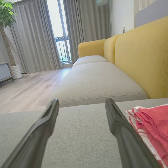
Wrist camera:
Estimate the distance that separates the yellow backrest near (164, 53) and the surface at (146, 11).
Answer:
About 103.1 centimetres
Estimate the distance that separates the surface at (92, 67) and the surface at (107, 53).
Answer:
About 90.3 centimetres
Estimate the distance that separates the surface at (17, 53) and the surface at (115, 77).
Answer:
About 374.9 centimetres
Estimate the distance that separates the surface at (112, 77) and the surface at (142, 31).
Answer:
About 32.4 centimetres
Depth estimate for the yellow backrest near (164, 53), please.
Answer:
About 49.9 centimetres
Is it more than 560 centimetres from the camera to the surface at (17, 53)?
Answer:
No
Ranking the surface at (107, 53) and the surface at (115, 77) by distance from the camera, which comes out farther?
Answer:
The surface at (107, 53)
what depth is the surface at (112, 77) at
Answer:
About 78.8 centimetres
